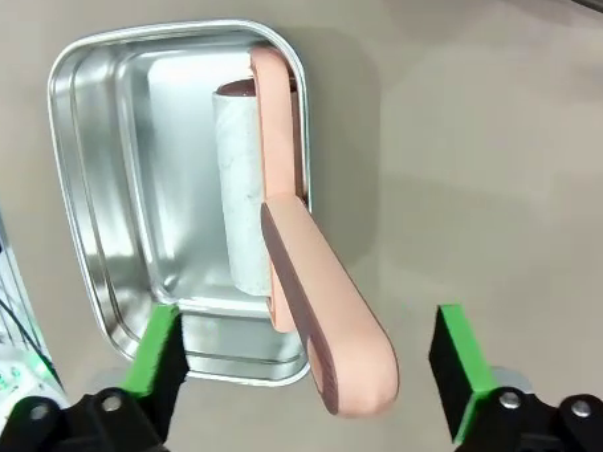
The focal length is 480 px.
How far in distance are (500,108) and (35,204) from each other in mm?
301

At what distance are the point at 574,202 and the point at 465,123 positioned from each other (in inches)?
3.04

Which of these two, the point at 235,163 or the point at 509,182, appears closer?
the point at 235,163

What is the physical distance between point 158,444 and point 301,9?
20.4 centimetres

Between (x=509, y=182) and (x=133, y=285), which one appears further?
(x=133, y=285)

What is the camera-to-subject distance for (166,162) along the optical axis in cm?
26.8

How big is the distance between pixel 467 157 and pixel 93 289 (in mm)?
212

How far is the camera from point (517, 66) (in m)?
0.212

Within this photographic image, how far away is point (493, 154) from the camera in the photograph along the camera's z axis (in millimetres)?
233

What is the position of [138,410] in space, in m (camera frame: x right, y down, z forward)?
(-0.035, 0.040, 0.095)

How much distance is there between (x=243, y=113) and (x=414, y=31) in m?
0.093

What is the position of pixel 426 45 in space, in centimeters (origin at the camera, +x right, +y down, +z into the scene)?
(6.0, -8.7, 21.7)

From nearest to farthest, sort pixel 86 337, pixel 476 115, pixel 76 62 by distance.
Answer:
pixel 76 62
pixel 476 115
pixel 86 337

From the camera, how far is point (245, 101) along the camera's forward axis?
19.9 centimetres

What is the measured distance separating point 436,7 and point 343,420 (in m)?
0.277

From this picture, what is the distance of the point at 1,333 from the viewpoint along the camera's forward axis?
599 mm

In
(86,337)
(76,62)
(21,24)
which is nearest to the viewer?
(76,62)

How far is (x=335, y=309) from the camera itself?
0.122m

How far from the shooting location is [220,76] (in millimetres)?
240

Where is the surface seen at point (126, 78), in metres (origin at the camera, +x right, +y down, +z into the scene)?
(-0.097, -0.080, 0.246)

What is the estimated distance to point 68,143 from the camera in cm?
22.0

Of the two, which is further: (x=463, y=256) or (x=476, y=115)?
(x=463, y=256)

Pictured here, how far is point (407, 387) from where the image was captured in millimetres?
306
